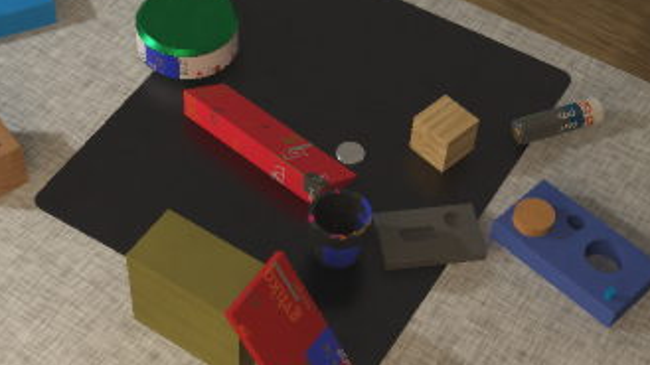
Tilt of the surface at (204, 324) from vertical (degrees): 0 degrees
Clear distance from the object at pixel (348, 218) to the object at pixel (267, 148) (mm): 17 mm
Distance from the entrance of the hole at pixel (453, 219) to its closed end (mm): 4 mm
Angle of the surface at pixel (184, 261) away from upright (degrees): 90 degrees
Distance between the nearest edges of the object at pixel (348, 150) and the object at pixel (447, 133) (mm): 36 mm
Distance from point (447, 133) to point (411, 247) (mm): 96 mm
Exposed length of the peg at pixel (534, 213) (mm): 9 mm
